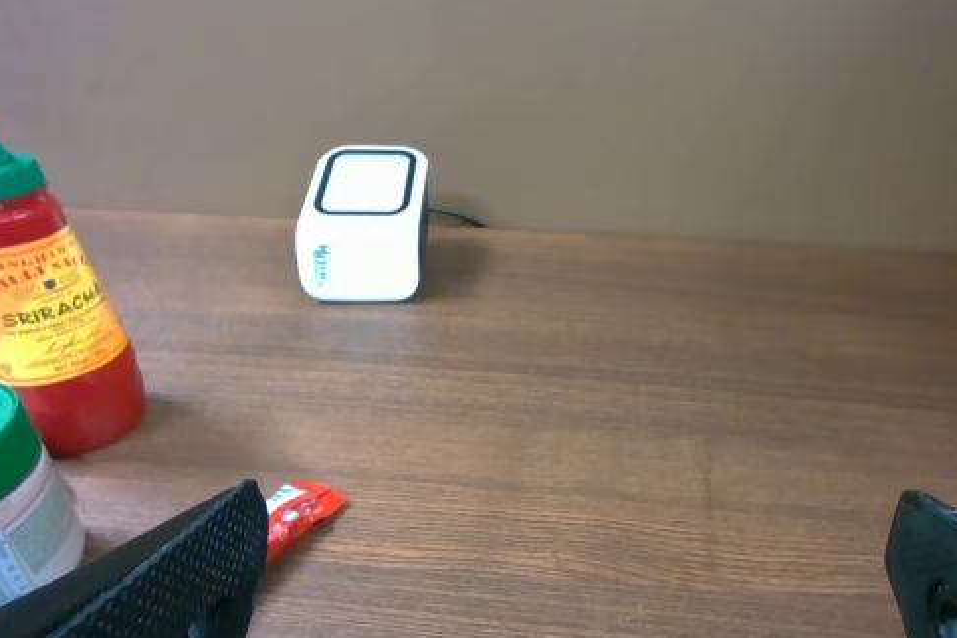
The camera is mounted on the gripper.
Q1. Camera distance of the white scanner? Answer in cm.
A1. 47.6 centimetres

Q2. I need the distance between the fingertips and the red sauce bottle. Answer in cm.
A2. 33.3 centimetres

Q3. does the tool need to go right to center on the thin red packet
A3. no

Q4. How far does the TCP still need to travel forward to reach the level of the thin red packet? Answer in cm.
A4. 16.3 centimetres

Q5. How far must I translate sideways so my jaws align with the white scanner? Answer in cm.
A5. left 16.3 centimetres

